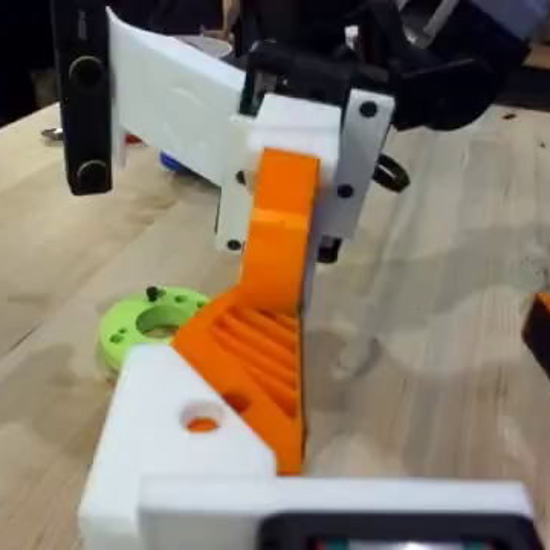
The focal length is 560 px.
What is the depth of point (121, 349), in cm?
38.0
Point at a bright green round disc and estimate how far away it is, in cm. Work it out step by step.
Location: (142, 320)
Edge pixels: (100, 348), (193, 290)
Size in the image = sqrt((193 - 100)^2 + (348 - 290)^2) = 110 px
Physical size: about 8.4 cm
Depth = focal length * physical size / size in the image = 560 * 8.4 / 110 = 42.8 cm
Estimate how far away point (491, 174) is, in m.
0.676
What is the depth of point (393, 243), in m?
0.540
